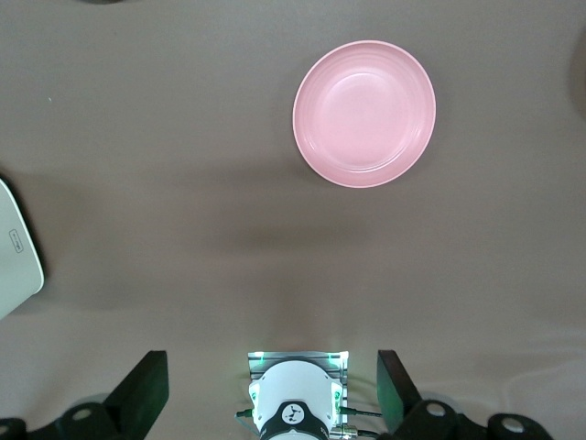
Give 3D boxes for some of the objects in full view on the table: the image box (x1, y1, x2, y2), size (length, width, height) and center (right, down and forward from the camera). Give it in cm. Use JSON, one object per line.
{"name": "pink plate", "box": [293, 41, 436, 188], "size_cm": [19.2, 19.0, 2.1], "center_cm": [10.1, -14.5, 50.5]}

